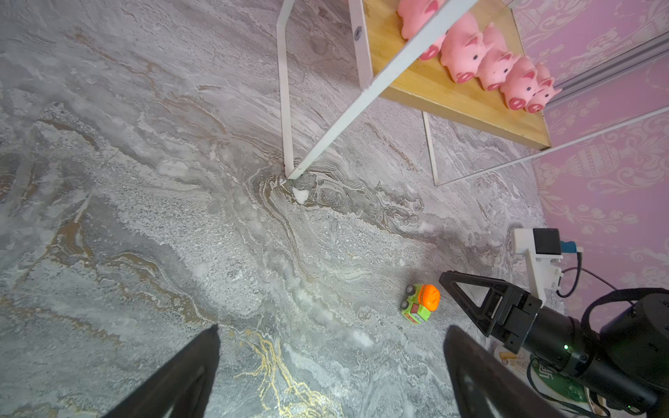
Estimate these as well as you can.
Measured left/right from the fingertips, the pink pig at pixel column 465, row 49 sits 9.9 centimeters to the right.
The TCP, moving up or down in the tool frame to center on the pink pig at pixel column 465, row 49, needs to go 10.6 centimeters up.
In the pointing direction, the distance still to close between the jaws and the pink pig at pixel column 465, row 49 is 14.1 centimeters.
